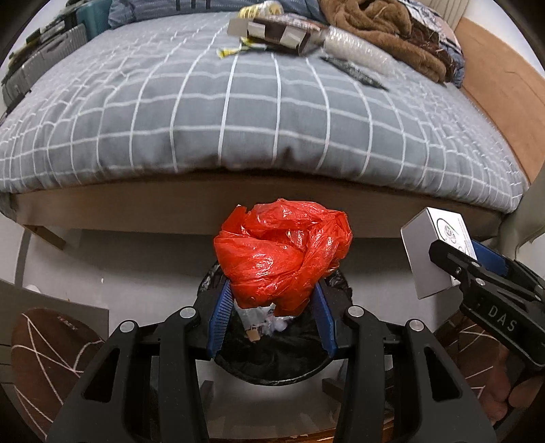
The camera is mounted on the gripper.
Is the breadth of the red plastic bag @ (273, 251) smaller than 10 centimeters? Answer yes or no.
yes

